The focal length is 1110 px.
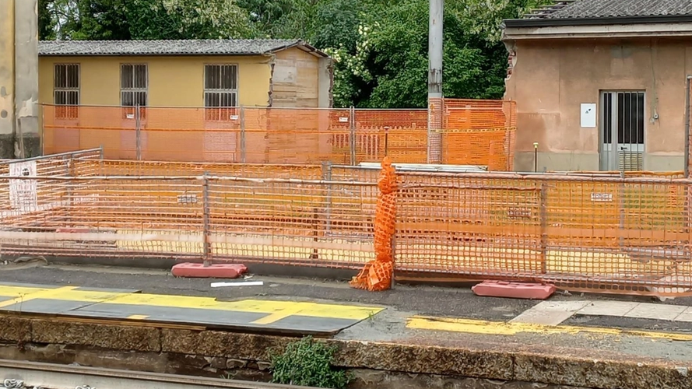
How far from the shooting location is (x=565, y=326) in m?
9.50

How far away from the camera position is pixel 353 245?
12248 millimetres

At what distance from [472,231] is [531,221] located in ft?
2.09

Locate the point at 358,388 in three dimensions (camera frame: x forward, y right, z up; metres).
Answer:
(8.99, 0.10, -1.56)

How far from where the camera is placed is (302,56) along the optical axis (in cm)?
3466

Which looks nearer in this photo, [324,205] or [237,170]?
[324,205]

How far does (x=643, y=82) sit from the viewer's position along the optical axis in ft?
71.7

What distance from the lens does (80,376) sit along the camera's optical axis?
9076 millimetres

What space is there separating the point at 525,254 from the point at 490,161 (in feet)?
44.3

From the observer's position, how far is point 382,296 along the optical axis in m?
11.3

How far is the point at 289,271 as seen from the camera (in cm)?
1260

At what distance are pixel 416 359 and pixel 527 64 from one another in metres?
15.0

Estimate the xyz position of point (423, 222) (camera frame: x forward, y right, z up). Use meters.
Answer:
(11.67, 0.81, -0.29)

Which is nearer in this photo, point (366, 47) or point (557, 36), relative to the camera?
point (557, 36)

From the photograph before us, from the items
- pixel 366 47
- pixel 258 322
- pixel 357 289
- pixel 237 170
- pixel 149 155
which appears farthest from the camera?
pixel 366 47

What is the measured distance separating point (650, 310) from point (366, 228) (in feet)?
11.0

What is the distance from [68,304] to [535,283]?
460cm

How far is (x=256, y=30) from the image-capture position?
55.2 meters

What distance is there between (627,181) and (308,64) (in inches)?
994

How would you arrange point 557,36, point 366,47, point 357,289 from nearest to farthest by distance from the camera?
point 357,289
point 557,36
point 366,47

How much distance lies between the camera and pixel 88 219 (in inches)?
542

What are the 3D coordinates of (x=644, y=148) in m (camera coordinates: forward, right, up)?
(22.10, 6.00, 0.93)

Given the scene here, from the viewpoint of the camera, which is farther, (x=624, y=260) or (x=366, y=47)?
(x=366, y=47)
